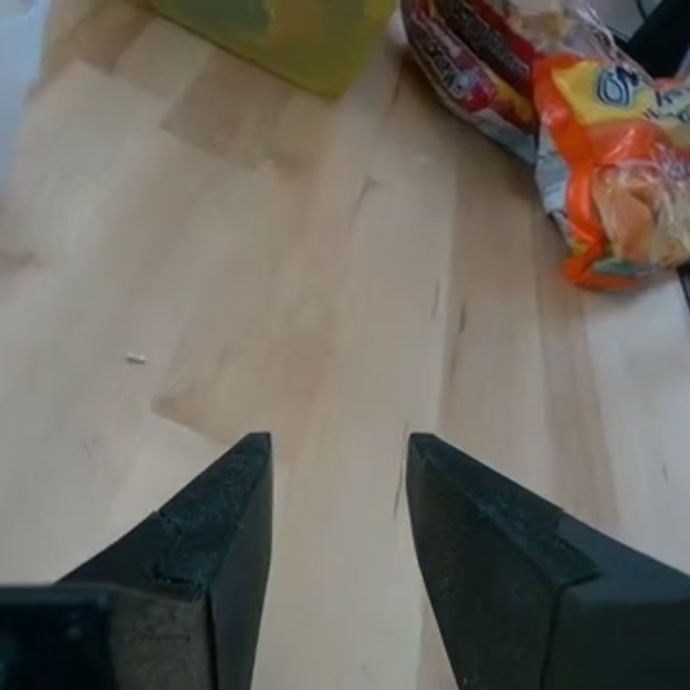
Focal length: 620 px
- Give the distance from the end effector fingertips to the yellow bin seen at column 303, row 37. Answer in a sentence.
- The yellow bin seen at column 303, row 37 is located 248 mm from the end effector's fingertips.
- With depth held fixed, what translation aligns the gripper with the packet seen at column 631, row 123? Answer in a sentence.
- For the TCP to aim directly at the packet seen at column 631, row 123, the required in-plane correction is 142 mm to the right and 57 mm up.
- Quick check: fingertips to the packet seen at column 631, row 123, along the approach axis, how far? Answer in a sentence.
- In the gripper's forward direction, the gap from the tips to the packet seen at column 631, row 123 measures 194 mm.
